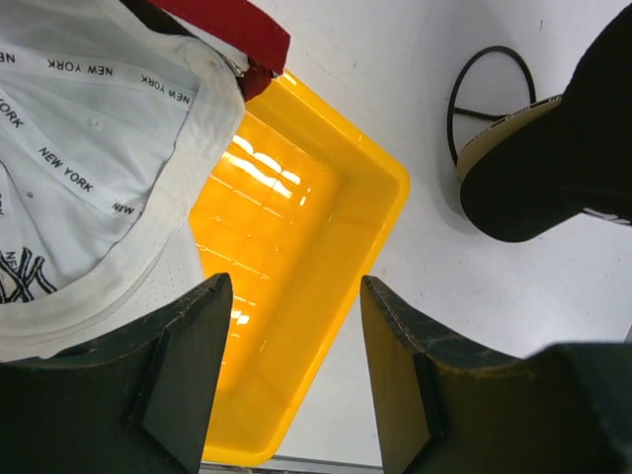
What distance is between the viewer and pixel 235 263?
30.6 cm

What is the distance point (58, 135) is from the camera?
0.723ft

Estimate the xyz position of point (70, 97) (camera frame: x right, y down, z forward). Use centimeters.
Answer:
(-13.6, -8.2, 21.9)

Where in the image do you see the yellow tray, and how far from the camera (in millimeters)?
(326, 246), 326 millimeters

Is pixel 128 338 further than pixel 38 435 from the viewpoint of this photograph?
Yes

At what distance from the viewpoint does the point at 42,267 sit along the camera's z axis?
0.709ft

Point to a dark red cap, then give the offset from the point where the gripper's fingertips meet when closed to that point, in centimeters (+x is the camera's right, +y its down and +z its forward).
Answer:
[232,25], offset (-2.3, -9.6, -0.8)

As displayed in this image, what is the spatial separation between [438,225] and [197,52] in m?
0.301

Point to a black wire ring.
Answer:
(456,85)

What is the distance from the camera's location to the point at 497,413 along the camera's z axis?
0.047 m

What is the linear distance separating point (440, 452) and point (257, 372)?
274mm

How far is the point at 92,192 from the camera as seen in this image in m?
0.229

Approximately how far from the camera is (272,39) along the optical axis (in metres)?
0.154

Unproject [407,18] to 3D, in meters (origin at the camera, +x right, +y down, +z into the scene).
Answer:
(0.087, -0.196, 0.338)

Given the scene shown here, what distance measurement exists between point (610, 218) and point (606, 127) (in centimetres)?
8.7

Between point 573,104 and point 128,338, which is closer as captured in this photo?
point 128,338

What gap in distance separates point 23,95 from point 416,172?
314 mm

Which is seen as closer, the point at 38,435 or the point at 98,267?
the point at 38,435

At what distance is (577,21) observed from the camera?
457 millimetres

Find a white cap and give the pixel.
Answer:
(89, 148)

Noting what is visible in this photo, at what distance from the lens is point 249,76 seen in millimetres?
196
